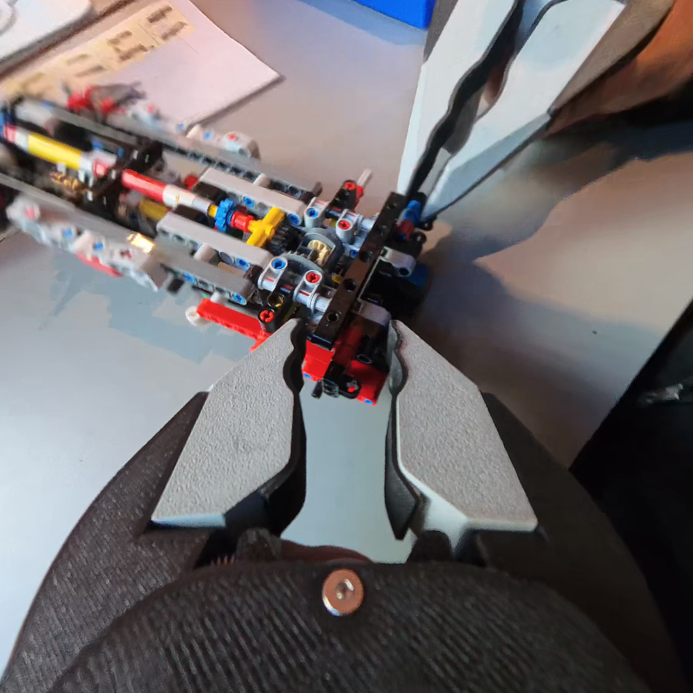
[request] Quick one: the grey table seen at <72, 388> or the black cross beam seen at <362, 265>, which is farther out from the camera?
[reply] The grey table
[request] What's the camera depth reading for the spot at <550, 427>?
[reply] 7 inches
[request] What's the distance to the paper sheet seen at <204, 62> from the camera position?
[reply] 13 inches
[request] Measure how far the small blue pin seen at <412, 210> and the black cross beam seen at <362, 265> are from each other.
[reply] 2 inches
